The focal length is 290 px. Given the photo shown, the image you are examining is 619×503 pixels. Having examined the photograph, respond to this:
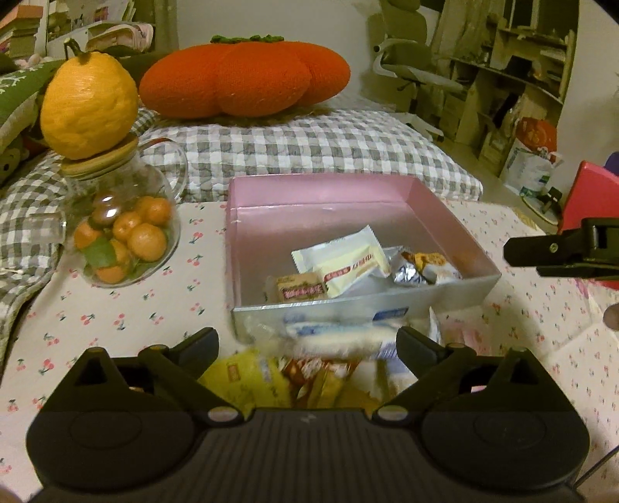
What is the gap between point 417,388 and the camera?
2.71 inches

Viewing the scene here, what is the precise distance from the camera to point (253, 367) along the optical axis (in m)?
0.18

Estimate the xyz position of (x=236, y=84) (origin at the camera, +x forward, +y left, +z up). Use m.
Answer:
(0.311, 0.090, 0.228)

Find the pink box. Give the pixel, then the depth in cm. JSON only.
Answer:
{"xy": [320, 190], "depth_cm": 36.0}

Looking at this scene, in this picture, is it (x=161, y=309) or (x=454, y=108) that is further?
(x=454, y=108)

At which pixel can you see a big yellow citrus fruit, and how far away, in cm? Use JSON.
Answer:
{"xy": [89, 108], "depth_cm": 14.5}

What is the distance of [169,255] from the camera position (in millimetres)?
277

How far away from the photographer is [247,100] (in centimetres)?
33.0

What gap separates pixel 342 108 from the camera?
0.53 meters

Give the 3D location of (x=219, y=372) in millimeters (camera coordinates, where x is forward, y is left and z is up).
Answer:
(179, 59, -74)

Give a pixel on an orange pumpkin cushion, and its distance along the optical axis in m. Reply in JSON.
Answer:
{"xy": [243, 77], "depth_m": 0.309}

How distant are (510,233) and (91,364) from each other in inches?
20.59

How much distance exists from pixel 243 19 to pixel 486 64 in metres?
1.94

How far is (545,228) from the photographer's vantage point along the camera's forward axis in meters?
1.15

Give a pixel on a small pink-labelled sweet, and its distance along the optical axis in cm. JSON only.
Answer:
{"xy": [302, 290], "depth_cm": 23.2}

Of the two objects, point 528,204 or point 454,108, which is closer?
point 528,204

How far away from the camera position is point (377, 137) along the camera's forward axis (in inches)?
16.33

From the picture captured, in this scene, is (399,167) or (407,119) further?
(407,119)

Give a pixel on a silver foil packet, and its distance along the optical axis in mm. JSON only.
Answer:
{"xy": [409, 271], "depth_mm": 266}

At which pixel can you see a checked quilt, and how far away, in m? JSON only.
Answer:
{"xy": [329, 147], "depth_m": 0.382}

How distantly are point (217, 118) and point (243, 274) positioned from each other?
264 mm

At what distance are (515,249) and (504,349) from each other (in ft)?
0.48

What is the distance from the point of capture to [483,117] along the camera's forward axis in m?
1.69
